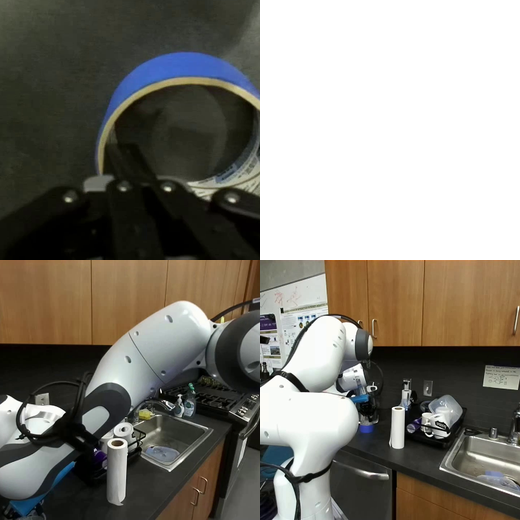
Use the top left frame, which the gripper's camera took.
Work out how far the spot at pixel (235, 198) is from the camera's viewpoint. I need it in m. No need to be exact. Format: JSON
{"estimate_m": 0.13}

Work out how far the tape seen at (185, 67) is from the camera's viewpoint. I need it in m. No need to be exact. Format: JSON
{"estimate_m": 0.18}

Work out how far the spot at pixel (247, 251) is from the camera's viewpoint. I need it in m. No need to be exact. Format: JSON
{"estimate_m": 0.10}

Work out how far the spot at pixel (257, 42) is from the camera's viewpoint. I need it in m. No need to be exact. Format: JSON
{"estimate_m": 0.21}

Work out how far the spot at pixel (196, 214) is from the camera's viewpoint. I need it in m. No need to be exact. Format: JSON
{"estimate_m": 0.11}

Work out how far the spot at pixel (225, 164) is from the camera's viewpoint. I need it in m. No need to be exact. Format: JSON
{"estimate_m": 0.24}

Need depth of the spot at pixel (87, 210) from the camera. I need it in m. No need to be exact. Format: JSON
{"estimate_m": 0.12}

camera to the spot at pixel (180, 44) distance pls
I need it in m. No need to be exact. Format: JSON
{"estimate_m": 0.21}

